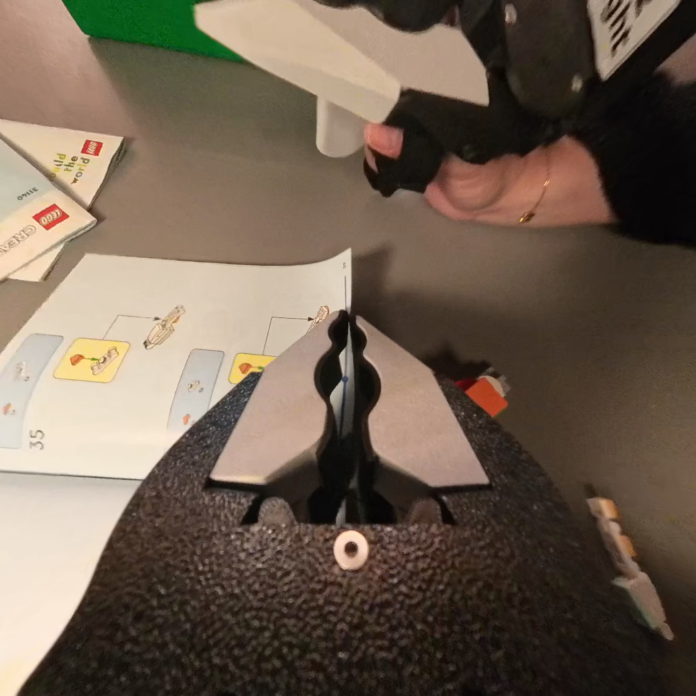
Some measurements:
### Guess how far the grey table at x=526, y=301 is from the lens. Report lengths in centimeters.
20

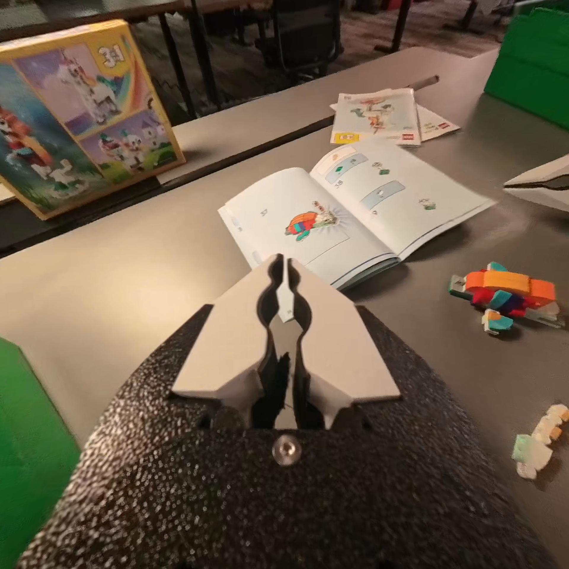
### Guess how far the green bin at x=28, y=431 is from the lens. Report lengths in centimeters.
14

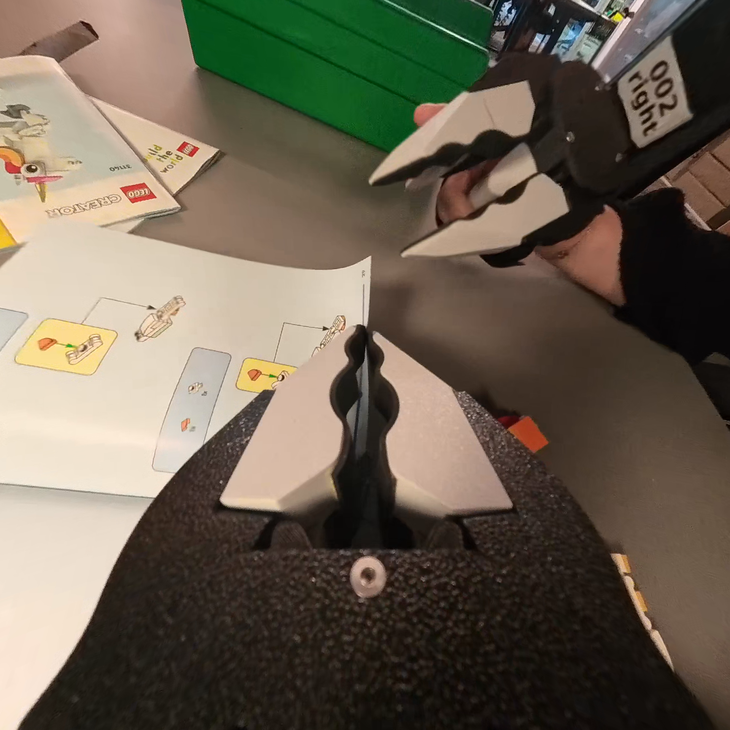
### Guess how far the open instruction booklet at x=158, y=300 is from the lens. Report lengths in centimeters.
16

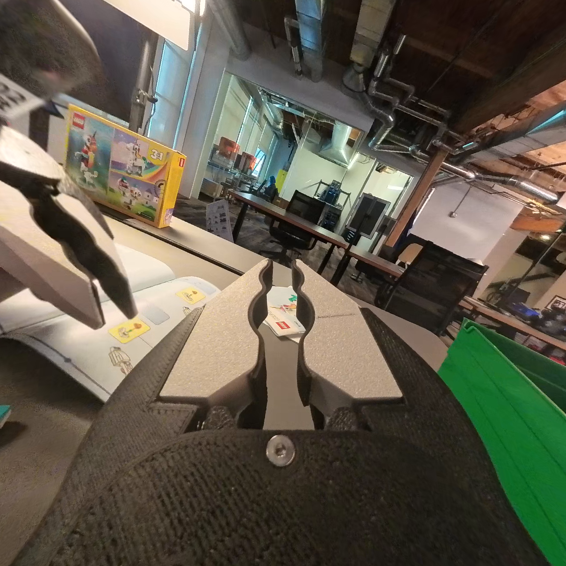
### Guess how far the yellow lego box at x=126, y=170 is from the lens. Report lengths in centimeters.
43

